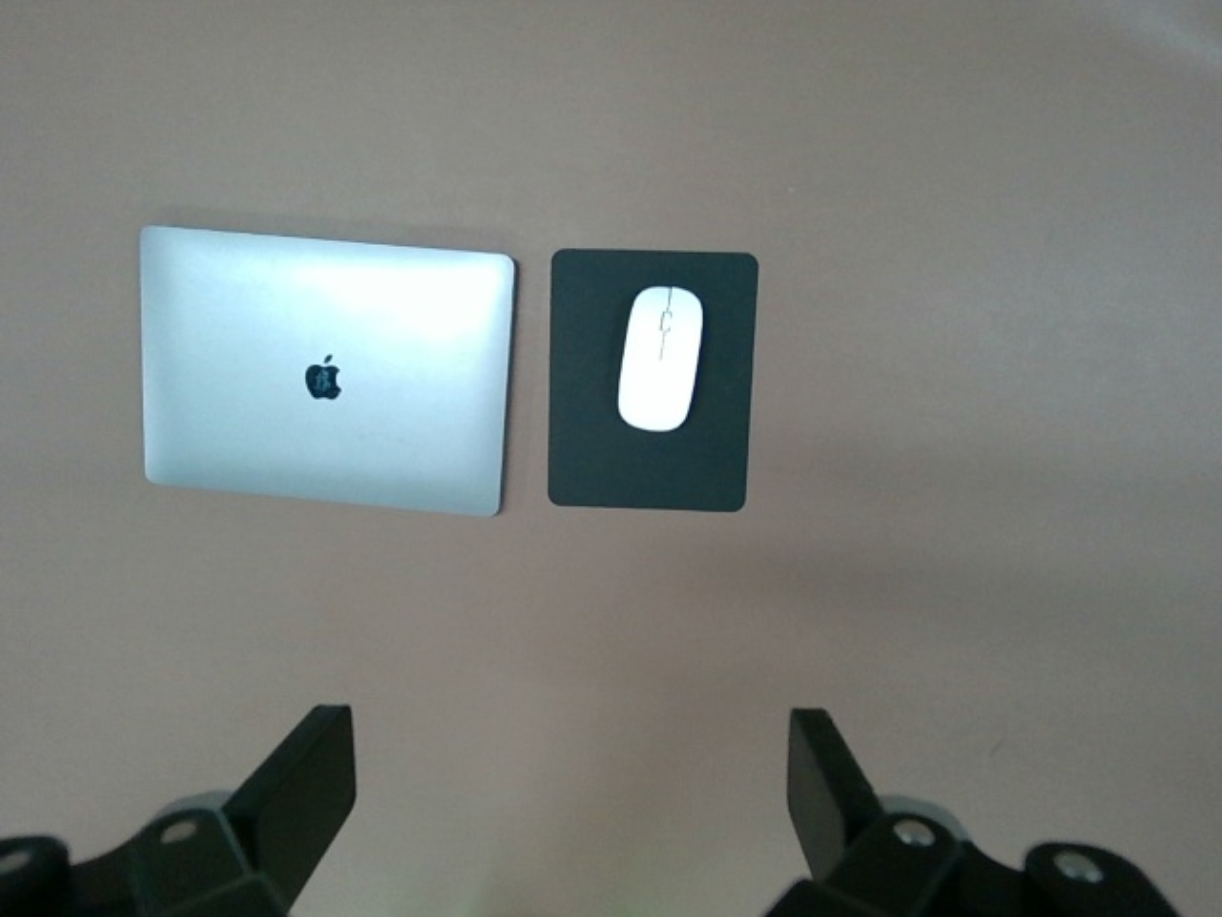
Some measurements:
Question: Which would turn out longer in real life, the silver laptop or the white mouse?
Answer: the silver laptop

Question: Which side of the image would the silver laptop move toward on its way to the white mouse, the left or the right?
Answer: right

